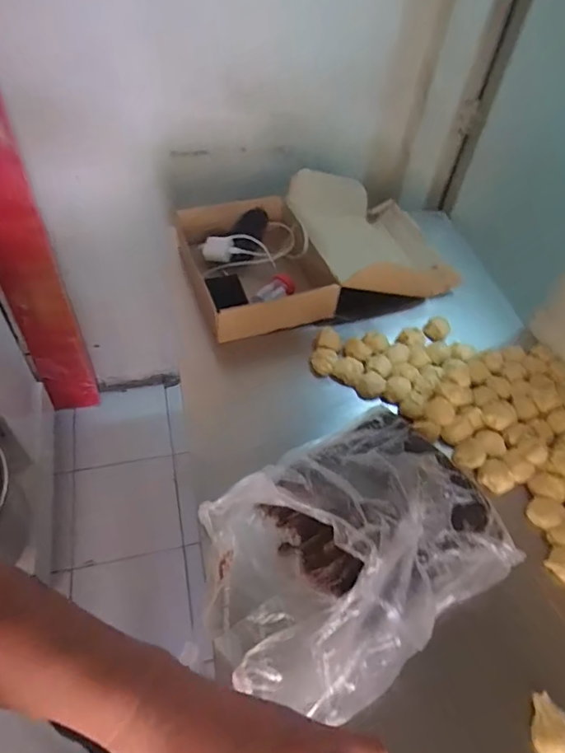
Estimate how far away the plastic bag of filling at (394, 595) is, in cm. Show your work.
Opposite edges: (215, 658), (466, 476)
True size ≈ 33.4 cm
Size in pixels = sqrt((466 - 215)^2 + (658 - 476)^2) = 310 px
Focal length ≈ 490 px
Distance = focal length * true size / size in pixels = 490 * 33.4 / 310 = 52.8 cm
